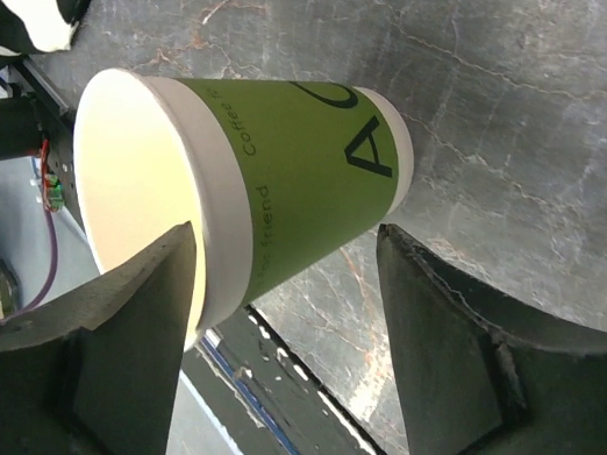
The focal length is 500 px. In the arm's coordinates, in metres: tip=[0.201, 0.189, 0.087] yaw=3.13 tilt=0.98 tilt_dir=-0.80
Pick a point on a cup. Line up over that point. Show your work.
Cup: pixel (270, 161)
Going straight down, the gripper lands at: (285, 233)
Gap right in the picture ≈ -0.002 m
Gap up in the picture ≈ 0.022 m
Picture right, in the arm's axes = (cos(yaw), sin(yaw)) = (cos(3.13), sin(3.13)) = (-1.000, 0.012)
Picture up, in the arm's axes = (-sin(yaw), cos(yaw)) = (-0.012, -1.000)
Move = gap right × picture right + gap up × picture up = -0.002 × (-1.000, 0.012) + 0.022 × (-0.012, -1.000) = (0.002, -0.022) m
Target = tip + move = (0.201, 0.189) + (0.002, -0.022) = (0.203, 0.167) m
Length of the move = √(0.002² + (-0.022)²) = 0.022 m
Lined up before the move (within 0.02 m)? 0.022 ≥ 0.02, so no
